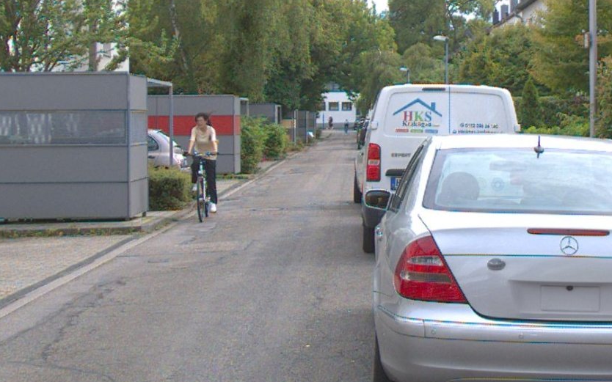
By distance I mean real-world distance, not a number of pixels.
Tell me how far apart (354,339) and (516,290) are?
10.6 feet

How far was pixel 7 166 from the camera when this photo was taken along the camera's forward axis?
1924 centimetres

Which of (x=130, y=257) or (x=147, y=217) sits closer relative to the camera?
(x=130, y=257)

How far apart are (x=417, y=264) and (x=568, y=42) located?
14.9 metres

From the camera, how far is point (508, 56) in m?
34.7

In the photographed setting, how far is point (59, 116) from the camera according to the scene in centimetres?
1919

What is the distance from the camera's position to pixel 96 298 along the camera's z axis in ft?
36.9

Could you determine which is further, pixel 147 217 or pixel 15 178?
pixel 147 217

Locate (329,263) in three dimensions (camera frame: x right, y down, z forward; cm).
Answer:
(27, 75, 1300)

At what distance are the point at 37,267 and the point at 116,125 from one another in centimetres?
539

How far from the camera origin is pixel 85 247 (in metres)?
16.5

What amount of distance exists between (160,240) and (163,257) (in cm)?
248

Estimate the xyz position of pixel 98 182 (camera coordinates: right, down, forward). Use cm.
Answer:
(-327, -14, 1923)

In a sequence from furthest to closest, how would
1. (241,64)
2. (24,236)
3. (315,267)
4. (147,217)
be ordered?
(241,64)
(147,217)
(24,236)
(315,267)

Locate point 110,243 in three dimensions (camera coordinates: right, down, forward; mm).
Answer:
(-2702, 677, 16884)

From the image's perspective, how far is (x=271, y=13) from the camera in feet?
159

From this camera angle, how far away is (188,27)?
50.4 meters

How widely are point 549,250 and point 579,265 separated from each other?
16 cm

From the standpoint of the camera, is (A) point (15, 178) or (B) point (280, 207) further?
(B) point (280, 207)

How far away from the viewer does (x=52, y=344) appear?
8846 millimetres

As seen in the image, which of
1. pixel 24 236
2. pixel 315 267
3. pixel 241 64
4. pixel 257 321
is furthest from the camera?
pixel 241 64

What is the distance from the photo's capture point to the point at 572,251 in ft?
17.7

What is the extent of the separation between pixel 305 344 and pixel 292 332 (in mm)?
408
